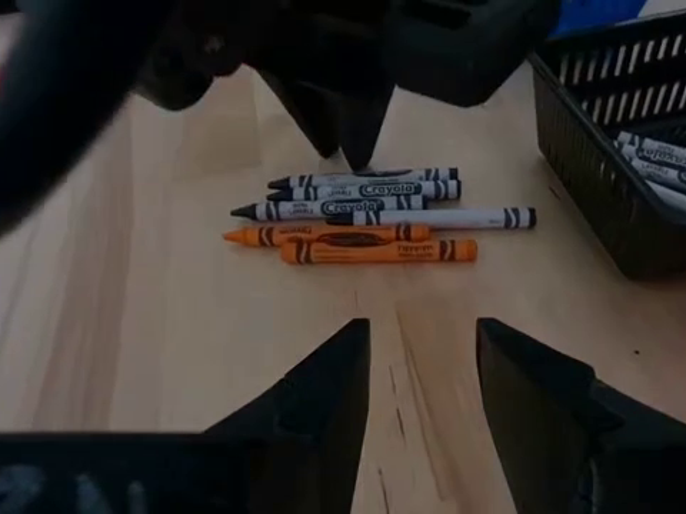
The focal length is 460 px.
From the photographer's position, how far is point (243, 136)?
0.881ft

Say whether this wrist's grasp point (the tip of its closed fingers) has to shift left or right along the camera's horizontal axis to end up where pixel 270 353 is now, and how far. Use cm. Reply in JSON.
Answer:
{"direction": "left", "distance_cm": 4.9}

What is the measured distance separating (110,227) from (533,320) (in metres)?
0.20

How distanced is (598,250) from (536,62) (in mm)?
82

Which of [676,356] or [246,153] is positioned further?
[246,153]

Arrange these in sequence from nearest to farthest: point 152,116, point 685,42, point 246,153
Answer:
point 685,42
point 246,153
point 152,116

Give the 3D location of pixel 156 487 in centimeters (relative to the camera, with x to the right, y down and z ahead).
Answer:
(-1.4, 1.7, 3.6)

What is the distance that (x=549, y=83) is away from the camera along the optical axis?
0.18m

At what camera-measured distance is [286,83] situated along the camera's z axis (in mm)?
203

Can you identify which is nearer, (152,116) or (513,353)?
(513,353)

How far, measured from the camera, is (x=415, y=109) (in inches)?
10.31

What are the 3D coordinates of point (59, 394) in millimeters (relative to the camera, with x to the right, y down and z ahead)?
(-106, 52, 184)

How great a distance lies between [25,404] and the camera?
0.602 feet

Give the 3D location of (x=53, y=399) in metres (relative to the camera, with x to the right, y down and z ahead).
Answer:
(-0.108, 0.053, 0.183)

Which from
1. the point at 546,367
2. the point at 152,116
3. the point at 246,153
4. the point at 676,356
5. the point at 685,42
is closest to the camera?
the point at 546,367

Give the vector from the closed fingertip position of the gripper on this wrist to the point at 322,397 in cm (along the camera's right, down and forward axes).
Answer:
(-2.4, 0.0, -4.1)

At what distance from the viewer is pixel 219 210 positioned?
0.766 ft

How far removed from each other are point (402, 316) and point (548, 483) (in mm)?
114

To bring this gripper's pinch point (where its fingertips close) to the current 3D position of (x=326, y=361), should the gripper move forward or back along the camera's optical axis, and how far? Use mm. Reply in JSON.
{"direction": "back", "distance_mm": 28}

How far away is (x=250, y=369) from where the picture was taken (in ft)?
0.58

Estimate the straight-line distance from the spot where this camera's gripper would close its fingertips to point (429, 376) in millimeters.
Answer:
61

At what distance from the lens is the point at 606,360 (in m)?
0.16

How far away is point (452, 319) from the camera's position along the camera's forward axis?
0.18 metres

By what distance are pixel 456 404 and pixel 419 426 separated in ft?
0.05

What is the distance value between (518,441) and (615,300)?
0.12 metres

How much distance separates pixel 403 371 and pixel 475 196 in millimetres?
94
